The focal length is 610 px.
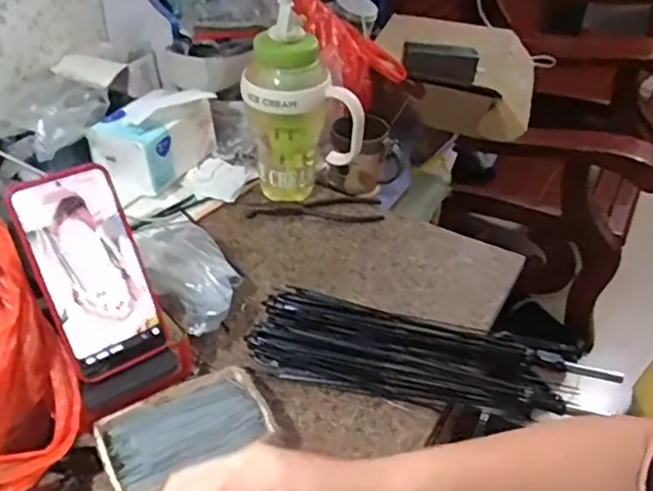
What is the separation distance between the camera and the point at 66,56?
33.47 inches

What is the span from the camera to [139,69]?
0.87 m

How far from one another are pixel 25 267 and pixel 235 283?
223mm

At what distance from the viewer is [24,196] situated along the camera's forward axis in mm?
456

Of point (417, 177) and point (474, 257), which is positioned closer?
point (474, 257)

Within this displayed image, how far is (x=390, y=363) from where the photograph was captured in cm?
58.3

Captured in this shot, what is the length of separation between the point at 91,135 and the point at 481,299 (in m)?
0.51

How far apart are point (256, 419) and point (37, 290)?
0.20m

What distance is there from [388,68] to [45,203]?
0.66 m

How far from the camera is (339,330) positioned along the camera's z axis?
60.5 cm

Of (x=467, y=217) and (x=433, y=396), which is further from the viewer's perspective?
(x=467, y=217)

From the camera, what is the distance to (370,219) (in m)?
0.80

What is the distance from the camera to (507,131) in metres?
1.08

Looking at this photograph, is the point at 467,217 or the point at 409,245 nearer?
the point at 409,245

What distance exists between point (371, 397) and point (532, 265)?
121.2cm

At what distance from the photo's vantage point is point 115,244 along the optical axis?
495 mm

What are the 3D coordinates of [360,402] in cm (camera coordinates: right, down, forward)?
(3.2, 14.4, 55.9)

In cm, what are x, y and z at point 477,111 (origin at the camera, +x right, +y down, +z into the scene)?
(26.4, -23.4, 106.1)

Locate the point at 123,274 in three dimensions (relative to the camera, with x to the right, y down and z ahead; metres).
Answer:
(-0.167, 0.024, 0.498)

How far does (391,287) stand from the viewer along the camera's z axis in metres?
0.69

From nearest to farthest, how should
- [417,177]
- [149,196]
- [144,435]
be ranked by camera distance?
[144,435] → [149,196] → [417,177]

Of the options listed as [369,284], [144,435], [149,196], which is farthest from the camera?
[149,196]

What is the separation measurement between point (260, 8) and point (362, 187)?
0.31m
